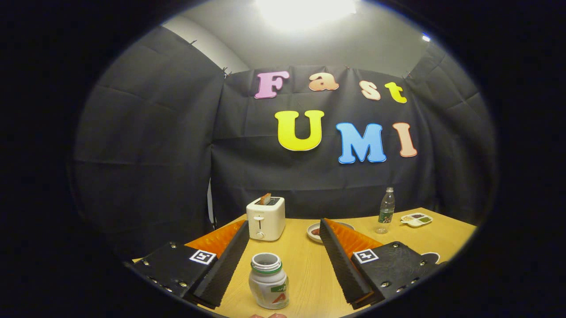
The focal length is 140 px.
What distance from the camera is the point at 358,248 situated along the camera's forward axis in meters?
0.081

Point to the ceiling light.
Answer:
(305,11)

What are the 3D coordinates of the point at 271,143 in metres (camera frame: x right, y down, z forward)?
(-0.092, -0.143, 0.833)

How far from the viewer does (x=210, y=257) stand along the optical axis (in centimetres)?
6.3

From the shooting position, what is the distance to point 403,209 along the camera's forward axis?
0.714 metres

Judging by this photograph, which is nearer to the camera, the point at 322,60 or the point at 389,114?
the point at 389,114

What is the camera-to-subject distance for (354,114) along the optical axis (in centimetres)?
82.8

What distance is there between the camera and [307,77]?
35.24 inches

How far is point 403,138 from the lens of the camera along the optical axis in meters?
0.766

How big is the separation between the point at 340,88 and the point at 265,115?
0.593 m

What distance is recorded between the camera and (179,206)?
1.922 feet

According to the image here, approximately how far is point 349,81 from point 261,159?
3.102 ft

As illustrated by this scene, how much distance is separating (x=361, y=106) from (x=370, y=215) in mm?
833

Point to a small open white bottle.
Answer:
(268,280)

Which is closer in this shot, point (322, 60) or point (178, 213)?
point (178, 213)

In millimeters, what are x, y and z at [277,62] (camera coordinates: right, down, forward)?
(-163, -1896, 1782)

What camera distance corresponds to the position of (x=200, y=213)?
71.8cm

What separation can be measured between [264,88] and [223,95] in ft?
1.031

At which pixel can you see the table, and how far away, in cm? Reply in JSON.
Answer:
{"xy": [309, 269], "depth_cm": 29.1}

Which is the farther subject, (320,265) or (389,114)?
(389,114)
